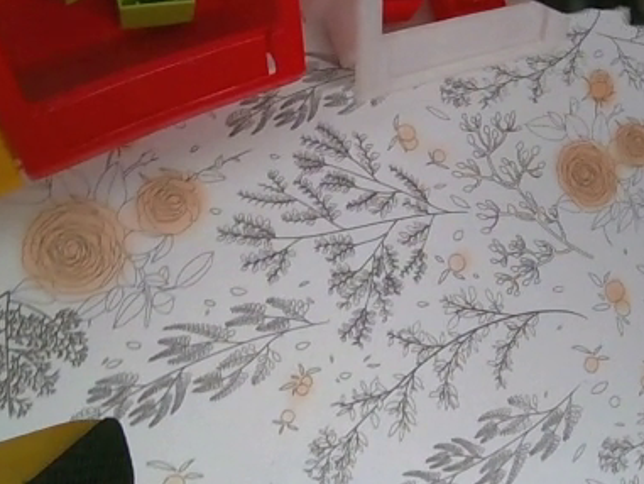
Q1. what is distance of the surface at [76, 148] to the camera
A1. 25.7 cm

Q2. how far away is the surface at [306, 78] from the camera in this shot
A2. 32.0 cm

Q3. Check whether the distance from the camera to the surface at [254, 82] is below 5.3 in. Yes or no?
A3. no

